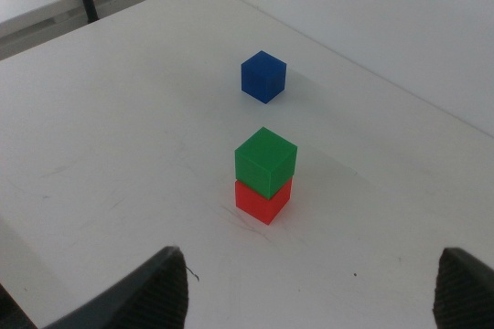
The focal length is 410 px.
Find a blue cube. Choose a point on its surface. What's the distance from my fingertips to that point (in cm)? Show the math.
Where the fingertips would meet: at (315, 273), depth: about 11.9 cm
Blue cube: at (262, 68), depth: about 63.4 cm
Ahead = object depth - fingertip depth = 63.4 - 11.9 = 51.5 cm
Right of the fingertips: about -5.2 cm
Down from the fingertips: about -17.8 cm
Distance = sqrt(ahead^2 + right^2 + down^2) = sqrt(51.5^2 + (-5.2)^2 + (-17.8)^2) = 54.7 cm
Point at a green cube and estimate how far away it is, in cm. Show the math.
Position in the image: (266, 153)
Opposite edges: (249, 186), (281, 137)
Size in pixels = sqrt((281 - 249)^2 + (186 - 137)^2) = 59 px
True size: about 6.7 cm
Distance from the camera = focal length * true size / size in pixels = 410 * 6.7 / 59 = 46.6 cm
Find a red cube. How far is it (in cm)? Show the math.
Position in the image: (260, 206)
Opposite edges: (236, 203), (287, 201)
Size in pixels = sqrt((287 - 236)^2 + (203 - 201)^2) = 51 px
True size: about 6.4 cm
Distance from the camera = focal length * true size / size in pixels = 410 * 6.4 / 51 = 51.5 cm
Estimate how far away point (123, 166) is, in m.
0.562
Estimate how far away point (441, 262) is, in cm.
11.6
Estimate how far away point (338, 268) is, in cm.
49.7
